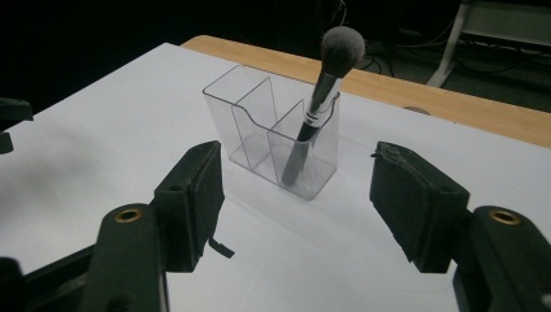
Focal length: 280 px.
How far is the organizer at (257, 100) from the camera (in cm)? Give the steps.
True span ≈ 14.5 cm
Opposite edges: (206, 99), (337, 153)
Apparent span = sqrt((337 - 206)^2 + (153 - 99)^2) = 142 px
Distance from the camera = focal length * true span / apparent span = 280 * 14.5 / 142 = 28.6 cm
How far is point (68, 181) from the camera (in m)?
0.371
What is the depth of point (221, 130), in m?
0.314
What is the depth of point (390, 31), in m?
1.540
